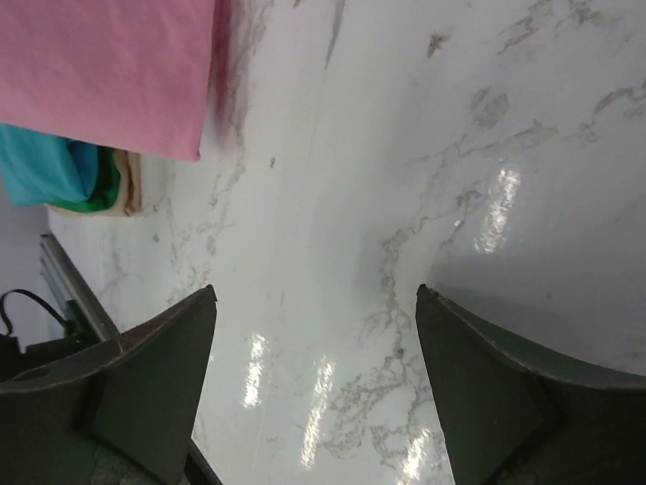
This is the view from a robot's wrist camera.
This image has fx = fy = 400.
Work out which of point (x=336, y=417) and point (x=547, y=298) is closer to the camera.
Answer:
Point (x=547, y=298) is in front.
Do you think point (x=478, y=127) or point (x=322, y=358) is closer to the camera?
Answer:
Point (x=478, y=127) is closer.
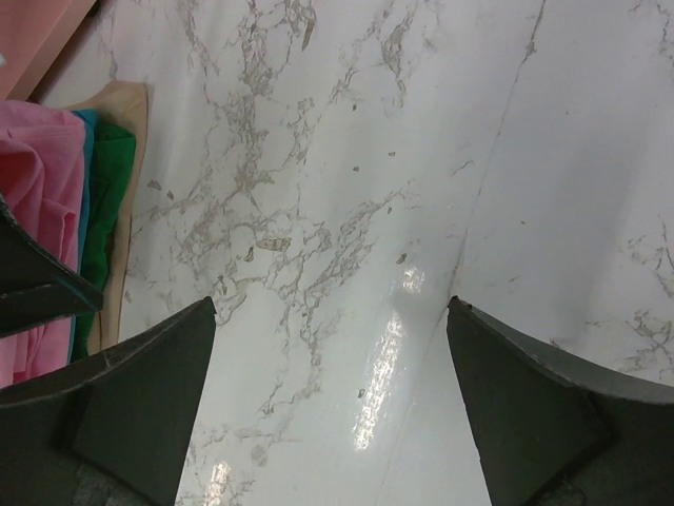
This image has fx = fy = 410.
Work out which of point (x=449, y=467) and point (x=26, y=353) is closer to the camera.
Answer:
Point (x=449, y=467) is in front.
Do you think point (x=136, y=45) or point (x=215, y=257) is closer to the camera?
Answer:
Point (x=215, y=257) is closer.
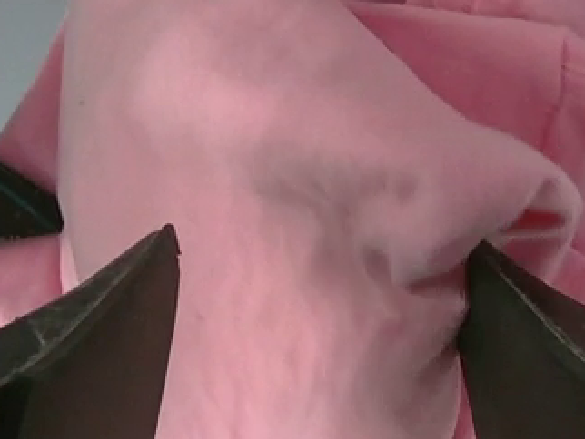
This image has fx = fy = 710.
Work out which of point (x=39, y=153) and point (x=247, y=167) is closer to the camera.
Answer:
Point (x=247, y=167) is in front.
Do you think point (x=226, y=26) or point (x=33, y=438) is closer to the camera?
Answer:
Point (x=33, y=438) is closer.
